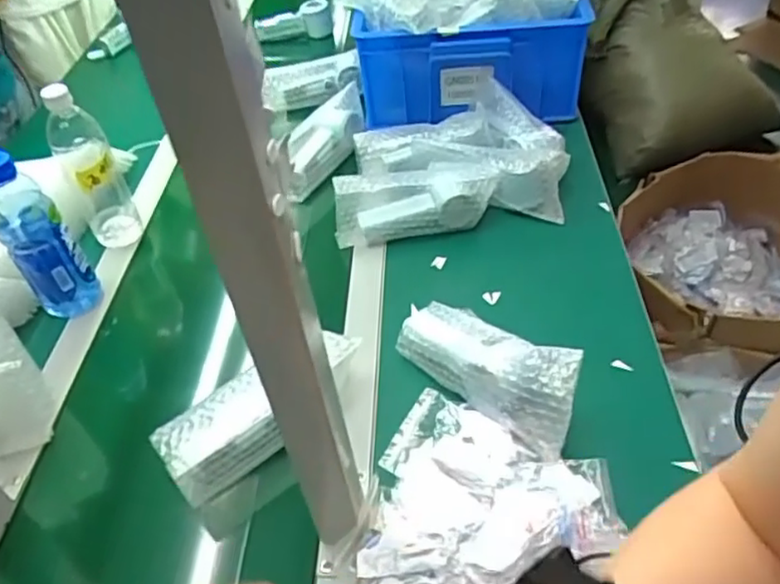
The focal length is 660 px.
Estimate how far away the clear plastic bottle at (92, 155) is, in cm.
86.6
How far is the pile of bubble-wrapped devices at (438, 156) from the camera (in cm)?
92.5
